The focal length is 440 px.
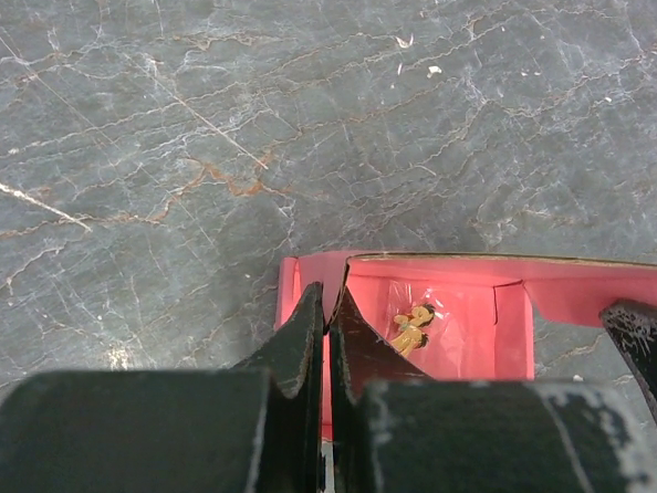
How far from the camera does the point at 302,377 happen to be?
7.7 cm

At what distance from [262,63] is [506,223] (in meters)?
0.167

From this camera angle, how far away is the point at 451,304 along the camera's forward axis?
0.235 m

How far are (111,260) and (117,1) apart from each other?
13.5 centimetres

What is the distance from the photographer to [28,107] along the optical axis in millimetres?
204

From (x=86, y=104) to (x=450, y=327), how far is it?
0.713 feet

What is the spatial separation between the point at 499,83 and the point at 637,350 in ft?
0.601

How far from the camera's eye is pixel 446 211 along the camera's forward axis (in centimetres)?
24.8

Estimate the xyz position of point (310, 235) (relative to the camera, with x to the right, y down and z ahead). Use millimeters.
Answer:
(-9, -6, 226)

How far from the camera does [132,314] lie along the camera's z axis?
201 millimetres

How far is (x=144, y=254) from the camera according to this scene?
20.6 cm

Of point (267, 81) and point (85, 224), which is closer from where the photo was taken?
point (85, 224)

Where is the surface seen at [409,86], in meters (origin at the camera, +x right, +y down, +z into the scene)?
(0.048, -0.095, 0.255)

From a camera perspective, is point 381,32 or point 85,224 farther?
point 381,32

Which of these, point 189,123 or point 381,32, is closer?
point 189,123

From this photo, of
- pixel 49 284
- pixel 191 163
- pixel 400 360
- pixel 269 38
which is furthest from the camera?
pixel 269 38

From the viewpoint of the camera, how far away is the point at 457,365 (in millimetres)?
234

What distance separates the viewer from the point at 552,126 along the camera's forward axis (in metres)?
0.275

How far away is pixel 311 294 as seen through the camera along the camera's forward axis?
5.41 inches

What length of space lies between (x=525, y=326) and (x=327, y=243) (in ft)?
0.375

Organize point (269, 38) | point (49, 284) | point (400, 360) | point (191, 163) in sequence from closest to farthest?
point (400, 360) < point (49, 284) < point (191, 163) < point (269, 38)

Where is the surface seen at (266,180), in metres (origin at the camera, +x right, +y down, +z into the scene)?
(-0.032, -0.034, 0.226)
